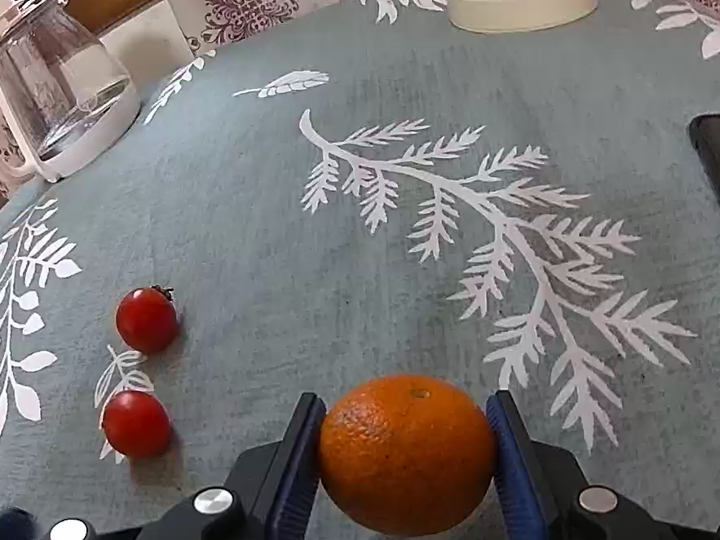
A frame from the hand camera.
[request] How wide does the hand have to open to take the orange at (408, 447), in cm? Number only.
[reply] 3.8
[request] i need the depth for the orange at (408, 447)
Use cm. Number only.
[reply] 9.7
